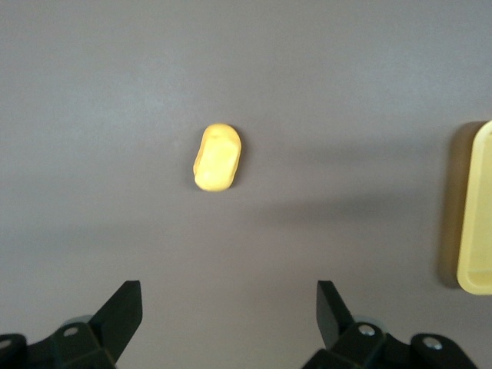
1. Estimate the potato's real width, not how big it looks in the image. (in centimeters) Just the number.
5.4
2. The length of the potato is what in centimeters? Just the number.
9.2
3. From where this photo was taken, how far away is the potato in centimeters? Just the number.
39.0
